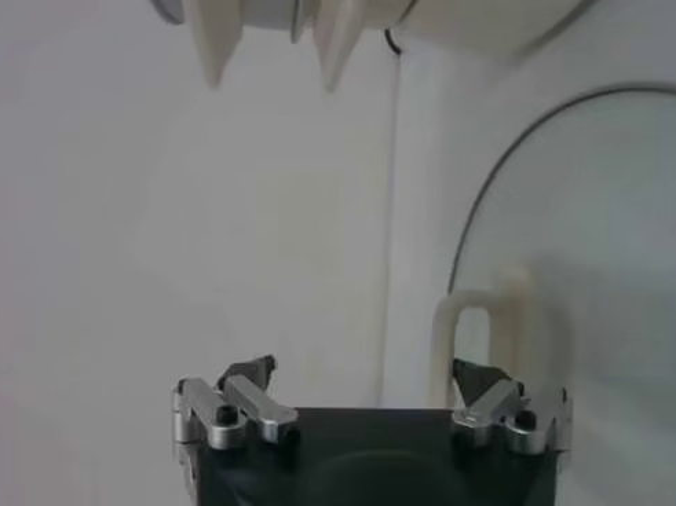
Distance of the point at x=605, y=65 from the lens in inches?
approx. 8.2 inches

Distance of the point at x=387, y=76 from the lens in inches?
approx. 22.4 inches

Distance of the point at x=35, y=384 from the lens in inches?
approx. 21.1 inches

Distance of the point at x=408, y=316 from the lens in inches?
approx. 18.7 inches

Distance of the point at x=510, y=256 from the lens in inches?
approx. 11.2 inches

